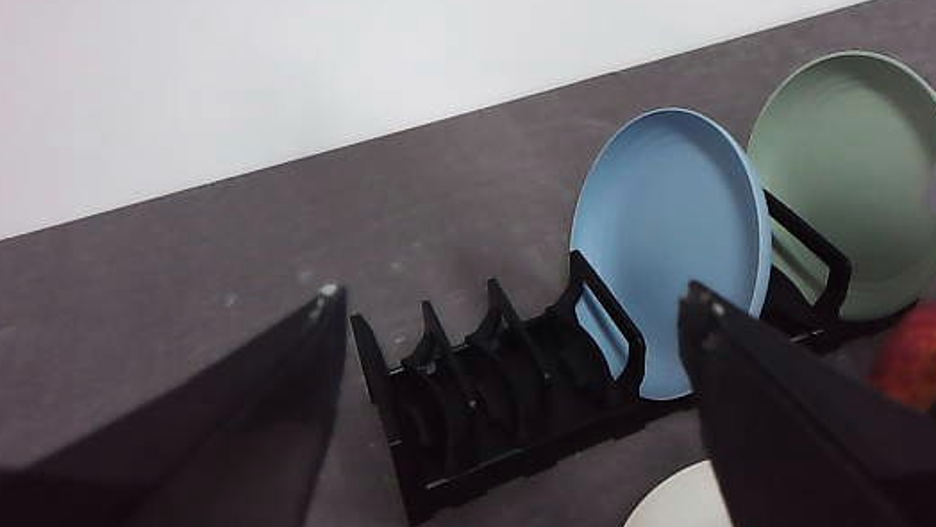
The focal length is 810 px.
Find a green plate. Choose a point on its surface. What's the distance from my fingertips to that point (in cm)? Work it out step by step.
Where the fingertips would meet: at (515, 311), depth ≈ 13.3 cm
Green plate: at (849, 138), depth ≈ 62.5 cm
Forward = object depth - fingertip depth = 62.5 - 13.3 = 49.2 cm
Right of the fingertips ≈ 25.6 cm
Down from the fingertips ≈ -3.4 cm
Straight-line distance = sqrt(forward^2 + right^2 + down^2) = sqrt(49.2^2 + 25.6^2 + (-3.4)^2) = 55.6 cm
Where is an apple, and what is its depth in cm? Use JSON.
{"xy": [908, 370], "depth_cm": 40.4}
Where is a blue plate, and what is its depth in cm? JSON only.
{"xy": [670, 213], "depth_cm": 58.8}
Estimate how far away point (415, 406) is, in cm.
56.6
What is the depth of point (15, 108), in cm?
75.8
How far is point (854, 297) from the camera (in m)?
0.599
